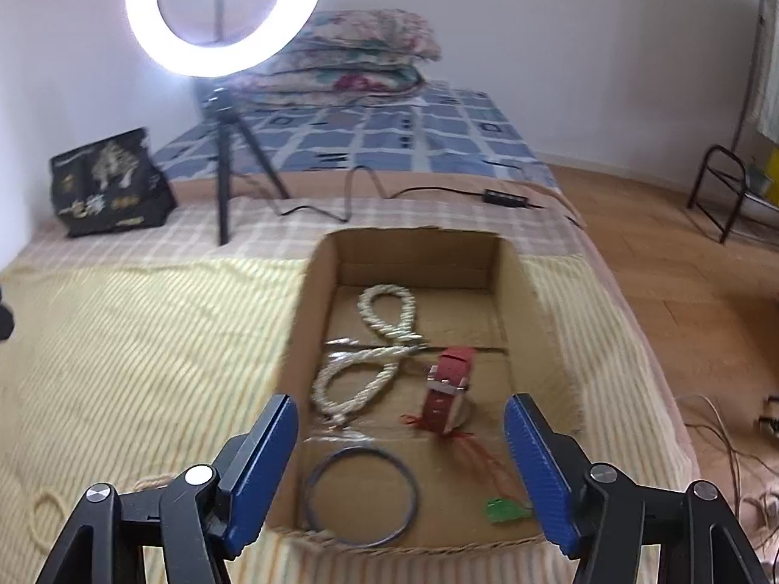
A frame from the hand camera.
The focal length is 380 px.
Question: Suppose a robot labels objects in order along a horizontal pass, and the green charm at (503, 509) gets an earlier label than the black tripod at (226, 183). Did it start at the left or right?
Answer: Right

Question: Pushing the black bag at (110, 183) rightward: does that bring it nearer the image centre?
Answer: Yes

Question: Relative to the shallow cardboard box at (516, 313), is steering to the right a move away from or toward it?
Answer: Toward

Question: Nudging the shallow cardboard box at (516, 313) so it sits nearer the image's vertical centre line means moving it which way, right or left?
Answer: Left

